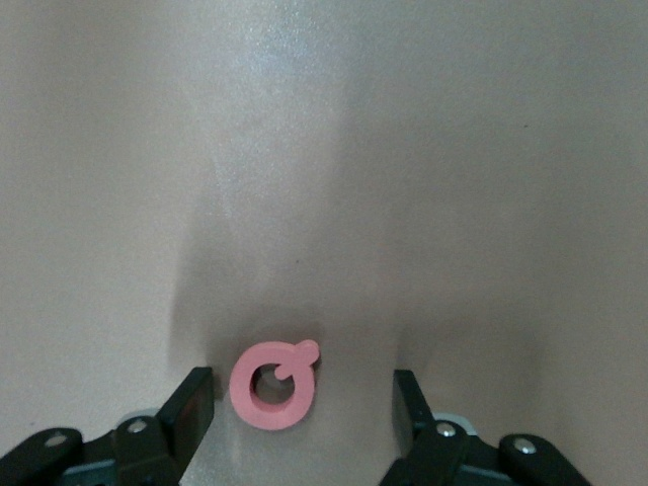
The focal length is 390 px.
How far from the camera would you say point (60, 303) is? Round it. 6 in, roughly.
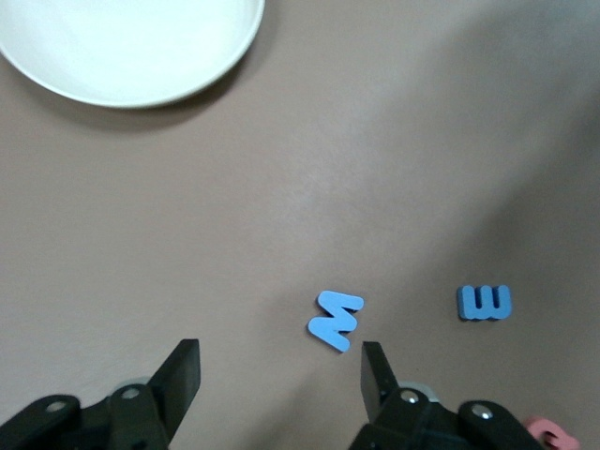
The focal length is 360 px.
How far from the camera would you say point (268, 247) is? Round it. 10 in, roughly.
